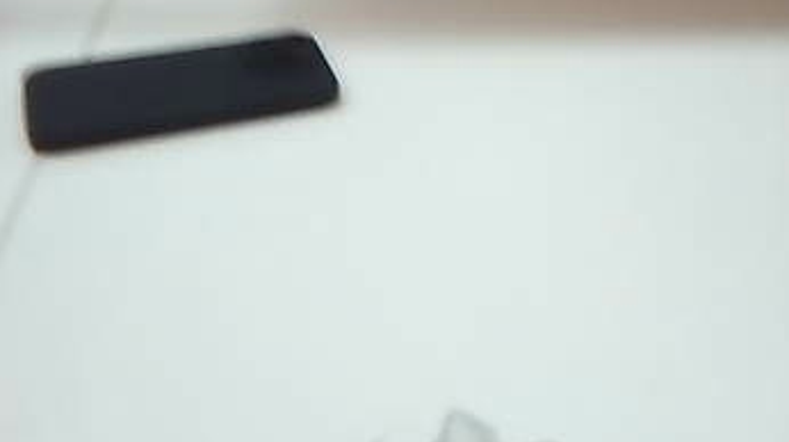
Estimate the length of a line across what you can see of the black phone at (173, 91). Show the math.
Actual span ≈ 16.0 cm
Endpoints: (27, 112), (329, 69)
Span in pixels = √((329 − 27)² + (112 − 69)²) = 305 px
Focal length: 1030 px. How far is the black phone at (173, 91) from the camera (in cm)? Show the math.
Depth = focal length × actual span ÷ span in pixels = 1030 × 16.0 ÷ 305 = 54.0 cm
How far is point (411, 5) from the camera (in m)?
0.700
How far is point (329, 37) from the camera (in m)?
0.657
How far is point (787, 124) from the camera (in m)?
0.595
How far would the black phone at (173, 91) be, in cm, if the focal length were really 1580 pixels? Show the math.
Depth = focal length × actual span ÷ span in pixels = 1580 × 16.0 ÷ 305 = 82.9 cm
